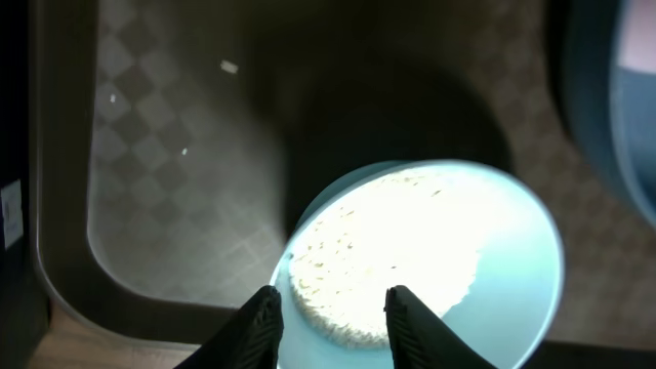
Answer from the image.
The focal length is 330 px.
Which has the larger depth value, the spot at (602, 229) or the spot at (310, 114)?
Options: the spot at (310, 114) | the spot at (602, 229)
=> the spot at (602, 229)
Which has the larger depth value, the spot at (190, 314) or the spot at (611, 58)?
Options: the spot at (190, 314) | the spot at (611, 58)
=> the spot at (190, 314)
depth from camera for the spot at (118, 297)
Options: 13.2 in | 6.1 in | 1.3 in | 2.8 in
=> 6.1 in
